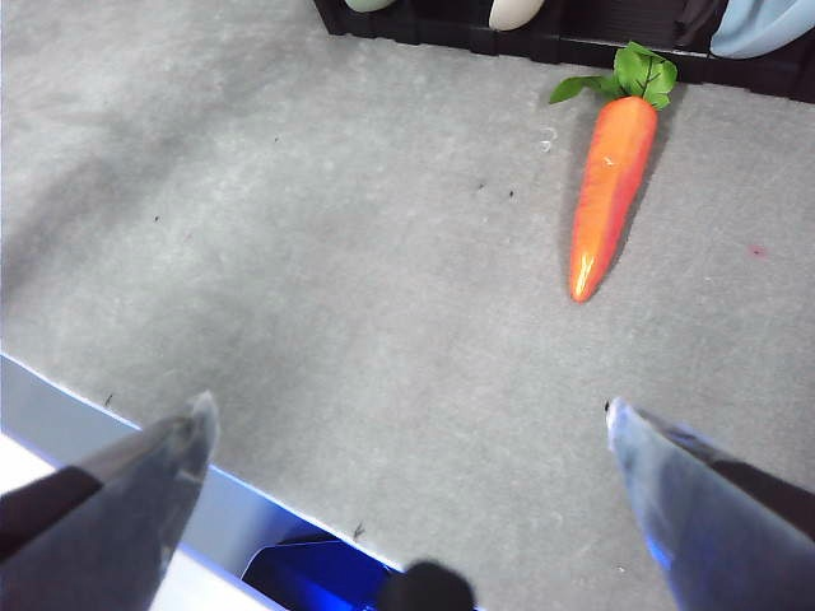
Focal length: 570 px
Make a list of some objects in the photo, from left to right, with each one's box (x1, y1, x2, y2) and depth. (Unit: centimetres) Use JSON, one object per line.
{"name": "black plastic crate", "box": [315, 0, 815, 103], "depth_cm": 43.9}
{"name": "orange carrot", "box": [550, 43, 676, 302], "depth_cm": 36.9}

